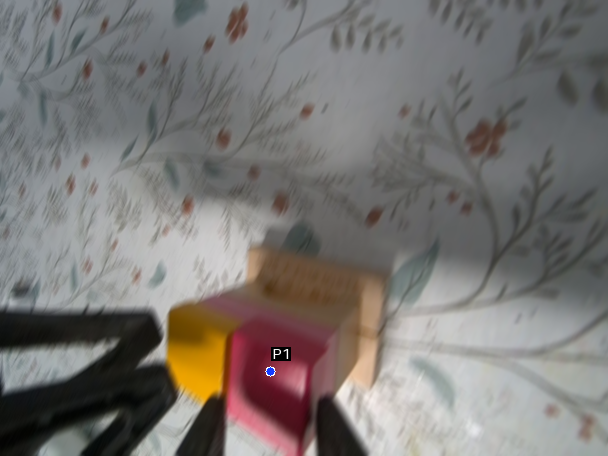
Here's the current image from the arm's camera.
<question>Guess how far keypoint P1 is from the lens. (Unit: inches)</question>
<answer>Approximately 3.7 in</answer>
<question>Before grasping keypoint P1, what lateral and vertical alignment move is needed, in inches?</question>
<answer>Right: 0.0 in, up: 0.4 in</answer>
